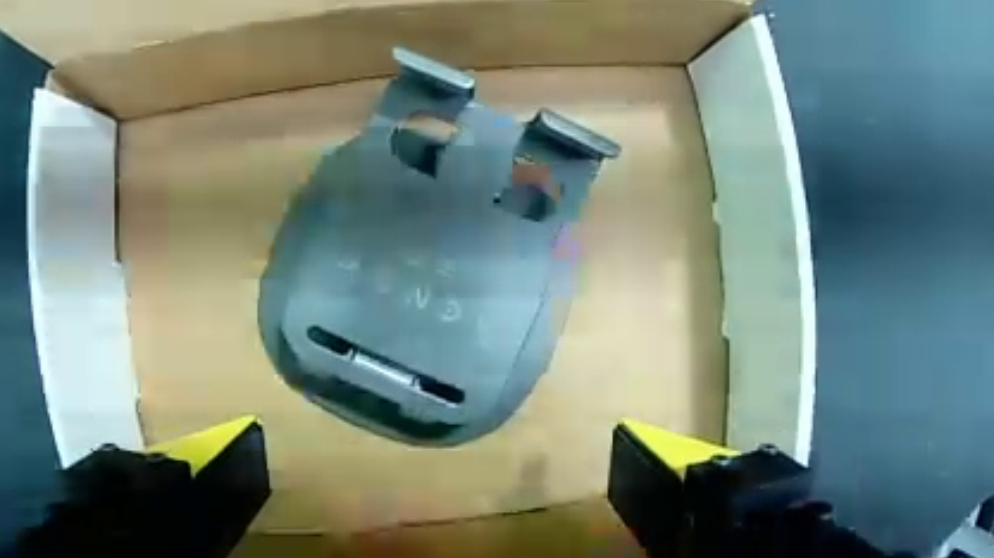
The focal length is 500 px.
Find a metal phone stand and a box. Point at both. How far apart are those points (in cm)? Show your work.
Metal phone stand: pixel (423, 282), depth ≈ 12.1 cm
Box: pixel (77, 263), depth ≈ 11.4 cm
Gap across the image ≈ 9.7 cm
Depth gap = 12.1 - 11.4 = 0.7 cm
Distance = √(gap across the image² + depth gap²) = √(9.7² + 0.7²) = 9.7 cm
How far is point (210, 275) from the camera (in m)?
0.132
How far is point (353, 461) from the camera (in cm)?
13.3
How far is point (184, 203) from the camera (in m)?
0.133
